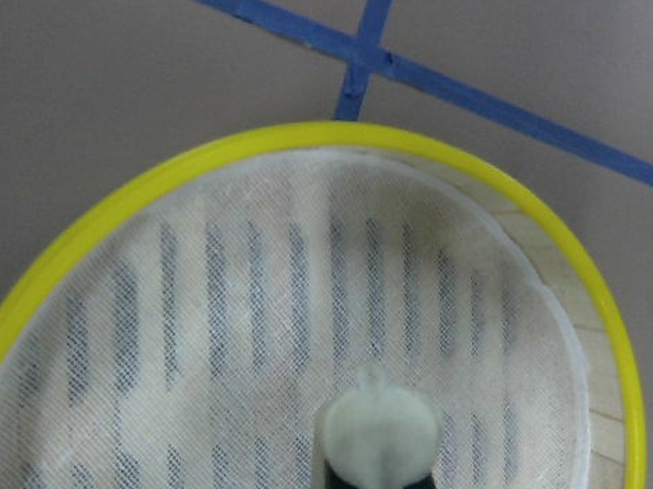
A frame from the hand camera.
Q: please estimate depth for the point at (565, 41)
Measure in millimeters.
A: I'd estimate 285 millimeters.
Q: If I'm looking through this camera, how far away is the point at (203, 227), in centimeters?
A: 19.9 centimeters or so.
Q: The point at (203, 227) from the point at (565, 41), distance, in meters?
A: roughly 0.187 meters
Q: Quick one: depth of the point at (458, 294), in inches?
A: Approximately 9.3 inches.
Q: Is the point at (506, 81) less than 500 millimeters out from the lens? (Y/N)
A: Y
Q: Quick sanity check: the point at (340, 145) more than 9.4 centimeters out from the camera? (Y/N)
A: Y
